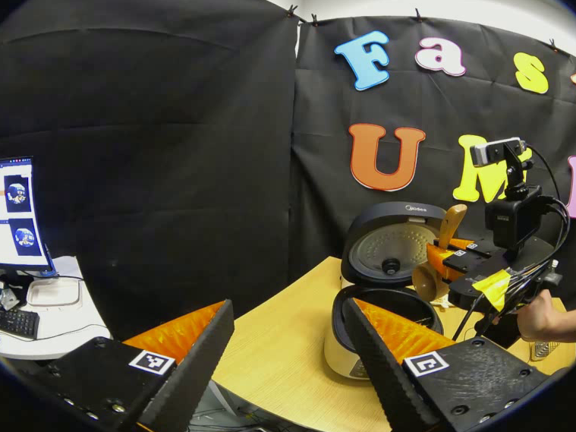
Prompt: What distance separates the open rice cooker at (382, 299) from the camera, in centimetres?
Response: About 48.9 cm from the camera.

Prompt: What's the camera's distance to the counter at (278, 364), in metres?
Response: Estimated at 0.405 m.

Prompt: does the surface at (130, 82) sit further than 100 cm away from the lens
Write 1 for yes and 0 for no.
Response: 0

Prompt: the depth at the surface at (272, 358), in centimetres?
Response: 42.2 cm, roughly.

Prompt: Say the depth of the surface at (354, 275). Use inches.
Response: 19.2 in or so.

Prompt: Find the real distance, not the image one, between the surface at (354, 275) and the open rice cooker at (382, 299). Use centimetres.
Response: ~10.2 cm

